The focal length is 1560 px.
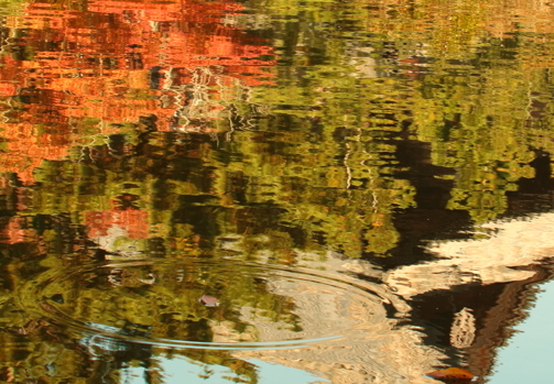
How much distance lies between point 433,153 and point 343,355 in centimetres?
273

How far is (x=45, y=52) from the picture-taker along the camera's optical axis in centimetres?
987

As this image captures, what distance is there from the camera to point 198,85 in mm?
9335

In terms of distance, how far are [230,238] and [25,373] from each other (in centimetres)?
158

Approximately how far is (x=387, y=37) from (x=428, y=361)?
17.9 ft

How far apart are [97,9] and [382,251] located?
4.94 metres

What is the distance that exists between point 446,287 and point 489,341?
0.51 m

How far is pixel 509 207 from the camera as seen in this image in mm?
7415

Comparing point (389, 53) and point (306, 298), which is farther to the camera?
point (389, 53)

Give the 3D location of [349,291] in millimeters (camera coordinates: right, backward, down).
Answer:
(289, -6228, 395)

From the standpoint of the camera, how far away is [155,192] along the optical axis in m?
7.31

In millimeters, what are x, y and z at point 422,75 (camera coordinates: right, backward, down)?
(912, -9776, -733)

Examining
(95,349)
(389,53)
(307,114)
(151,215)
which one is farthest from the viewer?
(389,53)

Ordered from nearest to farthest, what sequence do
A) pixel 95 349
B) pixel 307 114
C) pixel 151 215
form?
pixel 95 349 < pixel 151 215 < pixel 307 114

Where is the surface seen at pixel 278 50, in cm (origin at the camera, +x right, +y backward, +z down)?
(1, -1023, -93)

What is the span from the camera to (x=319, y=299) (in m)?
6.12

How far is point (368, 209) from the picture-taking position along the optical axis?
23.7 ft

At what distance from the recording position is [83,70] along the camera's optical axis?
944cm

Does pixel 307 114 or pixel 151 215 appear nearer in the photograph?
pixel 151 215

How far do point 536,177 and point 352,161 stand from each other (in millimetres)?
940

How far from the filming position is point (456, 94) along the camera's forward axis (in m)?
9.28

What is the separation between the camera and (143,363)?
551 centimetres
